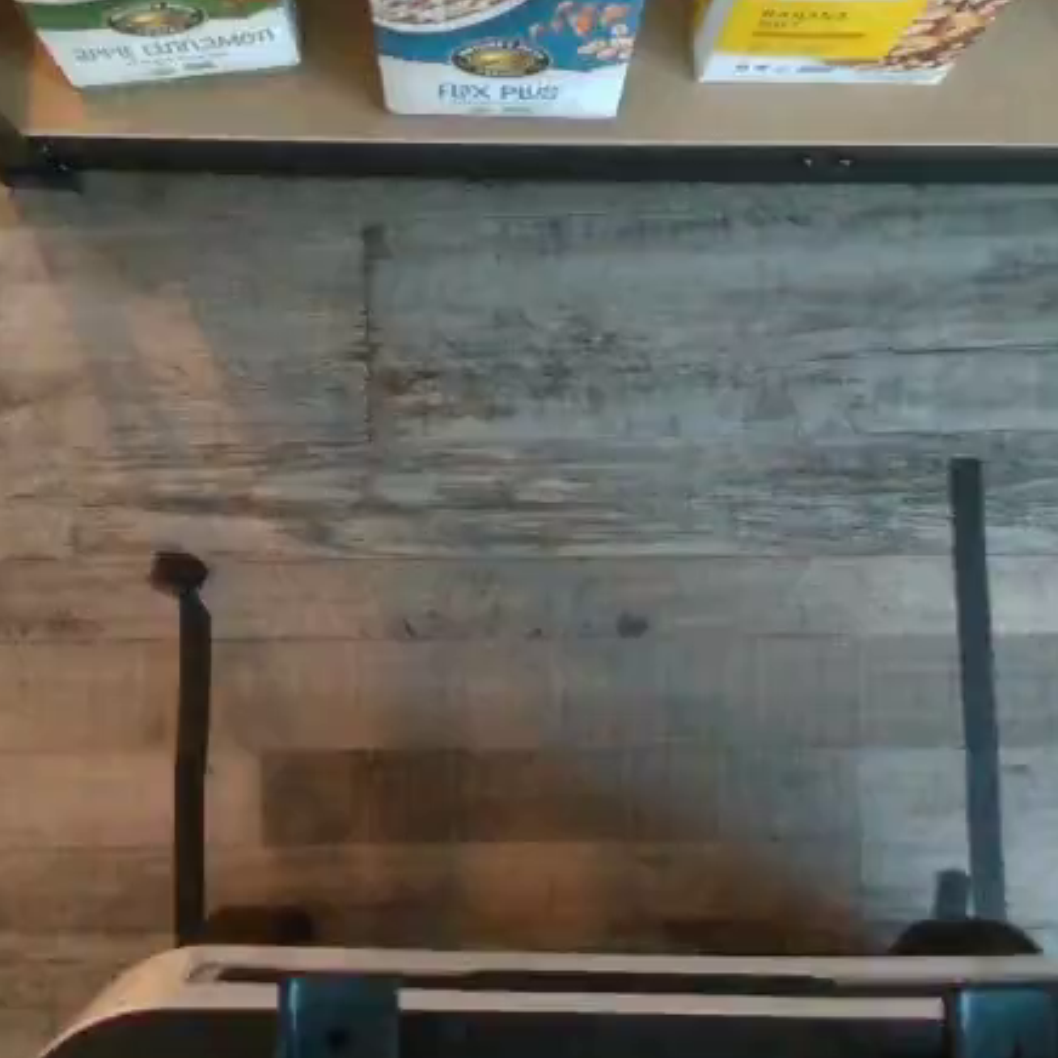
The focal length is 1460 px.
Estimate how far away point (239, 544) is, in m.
0.873
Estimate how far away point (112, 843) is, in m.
0.871
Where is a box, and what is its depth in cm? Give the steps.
Pixel: (787, 15)
Opposite edges: (697, 15), (996, 15)
Apparent span = 996 - 697 = 299 px
True span ≈ 14.2 cm
Depth = focal length × true span / apparent span = 1460 × 14.2 / 299 = 69.3 cm
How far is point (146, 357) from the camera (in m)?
0.878
